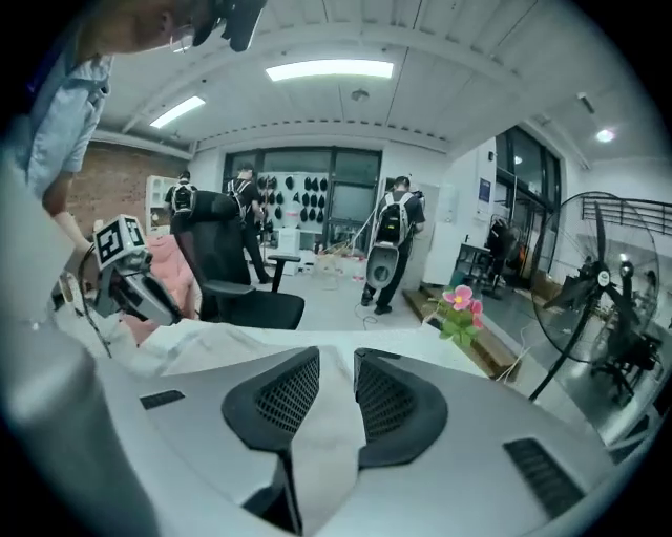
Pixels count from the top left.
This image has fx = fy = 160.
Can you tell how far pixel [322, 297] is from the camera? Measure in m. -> 2.179 m
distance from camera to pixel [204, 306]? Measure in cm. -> 68.9 cm
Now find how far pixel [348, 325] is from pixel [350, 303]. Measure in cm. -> 49.3 cm
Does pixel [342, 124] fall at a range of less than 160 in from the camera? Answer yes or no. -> yes
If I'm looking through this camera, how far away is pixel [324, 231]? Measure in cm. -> 311.3 cm
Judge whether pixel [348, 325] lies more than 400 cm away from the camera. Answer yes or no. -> no
